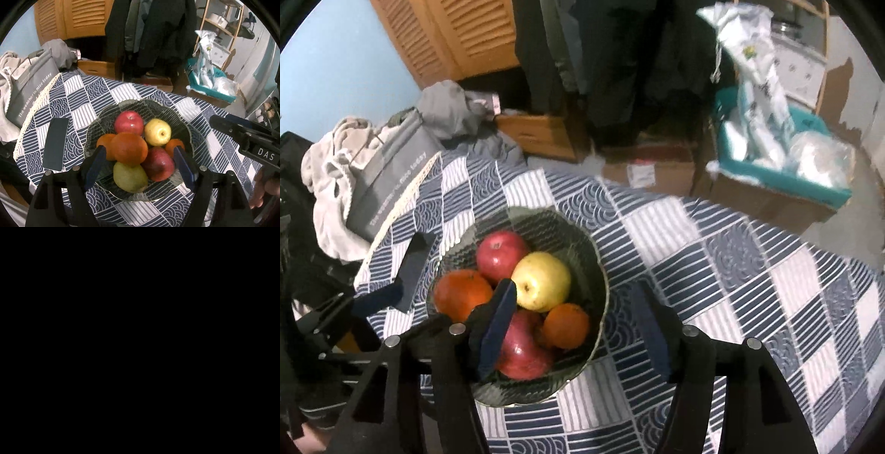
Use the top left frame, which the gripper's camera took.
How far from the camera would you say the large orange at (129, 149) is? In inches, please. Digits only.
6.5
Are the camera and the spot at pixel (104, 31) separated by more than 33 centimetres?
yes
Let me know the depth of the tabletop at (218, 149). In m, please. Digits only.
0.274
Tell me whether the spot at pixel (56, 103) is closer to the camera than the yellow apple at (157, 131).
no
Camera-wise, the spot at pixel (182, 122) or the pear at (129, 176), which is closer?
pear at (129, 176)
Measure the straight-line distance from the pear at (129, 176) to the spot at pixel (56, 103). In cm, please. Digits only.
32.9
